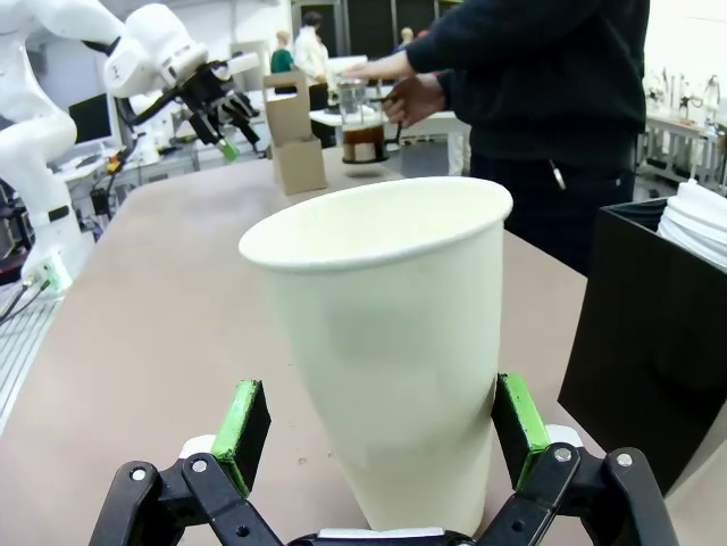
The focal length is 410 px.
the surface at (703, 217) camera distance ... 15.7 cm
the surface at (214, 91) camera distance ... 61.9 cm
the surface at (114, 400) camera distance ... 28.9 cm
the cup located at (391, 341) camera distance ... 10.1 cm
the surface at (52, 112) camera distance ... 69.9 cm
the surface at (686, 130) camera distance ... 320.8 cm
